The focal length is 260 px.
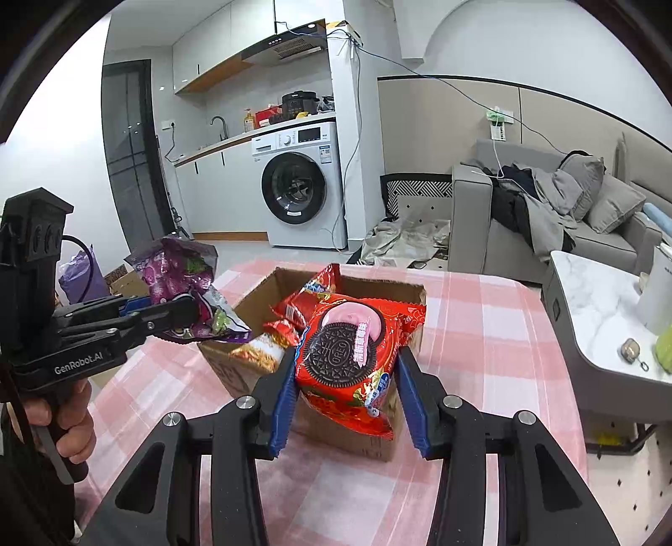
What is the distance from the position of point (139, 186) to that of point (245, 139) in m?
1.386

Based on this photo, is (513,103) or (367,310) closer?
(367,310)

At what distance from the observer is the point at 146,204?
2.046 metres

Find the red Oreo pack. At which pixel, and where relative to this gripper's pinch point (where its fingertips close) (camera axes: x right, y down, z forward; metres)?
(349, 353), offset (-0.001, -0.010, -0.023)

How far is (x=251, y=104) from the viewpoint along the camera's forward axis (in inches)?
78.55

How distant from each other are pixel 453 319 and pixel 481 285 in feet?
0.446

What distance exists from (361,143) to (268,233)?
1092mm

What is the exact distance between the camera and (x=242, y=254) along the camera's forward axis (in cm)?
215.0

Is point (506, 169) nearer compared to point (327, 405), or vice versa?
point (327, 405)

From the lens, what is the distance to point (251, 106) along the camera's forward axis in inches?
78.90

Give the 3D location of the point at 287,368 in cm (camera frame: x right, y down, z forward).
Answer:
(-2.4, 3.1, 10.0)

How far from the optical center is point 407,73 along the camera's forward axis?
149.1cm

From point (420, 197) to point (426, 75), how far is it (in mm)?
1064

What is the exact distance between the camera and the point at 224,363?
0.236 m

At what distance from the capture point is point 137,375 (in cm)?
33.7

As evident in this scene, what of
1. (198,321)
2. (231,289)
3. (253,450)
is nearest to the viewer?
(253,450)

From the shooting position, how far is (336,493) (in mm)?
203

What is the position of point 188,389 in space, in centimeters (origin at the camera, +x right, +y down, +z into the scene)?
(-24.5, 15.2, 32.1)
